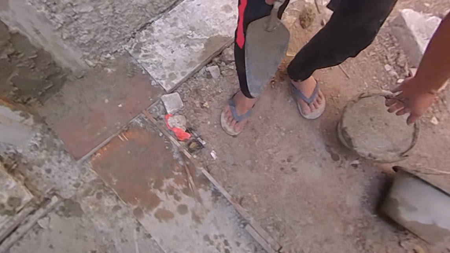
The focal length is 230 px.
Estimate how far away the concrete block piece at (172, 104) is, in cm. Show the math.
Edges: (165, 94), (173, 113)
True size: about 8.9 cm
Apparent size = sqrt((173 - 165)^2 + (113 - 94)^2) = 21 px
Depth = focal length * true size / apparent size = 230 * 8.9 / 21 = 97.5 cm
